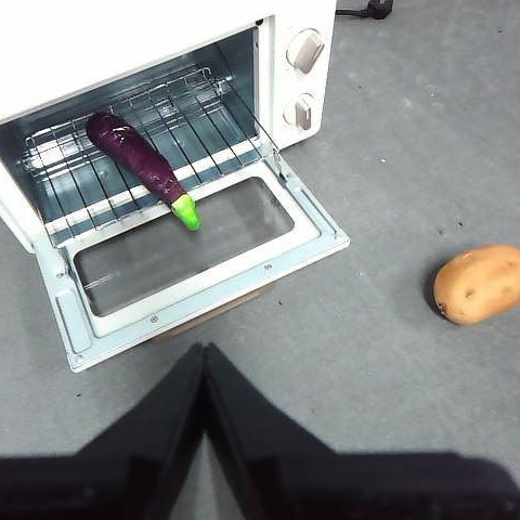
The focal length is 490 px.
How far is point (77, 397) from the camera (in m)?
0.479
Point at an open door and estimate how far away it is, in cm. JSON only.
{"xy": [183, 261], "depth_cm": 54.7}
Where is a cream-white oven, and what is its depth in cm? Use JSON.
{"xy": [108, 53], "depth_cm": 41.8}
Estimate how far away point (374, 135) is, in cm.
61.1
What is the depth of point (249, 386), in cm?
10.1
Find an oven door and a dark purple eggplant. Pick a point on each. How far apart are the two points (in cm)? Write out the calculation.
Oven door: at (217, 289), depth ~ 46.9 cm
Dark purple eggplant: at (138, 161), depth ~ 47.2 cm
Offset across the image ~ 14.4 cm
Depth offset = 47.2 - 46.9 = 0.3 cm
Total distance = sqrt(offset across the image**2 + depth offset**2) = sqrt(14.4**2 + 0.3**2) = 14.4 cm
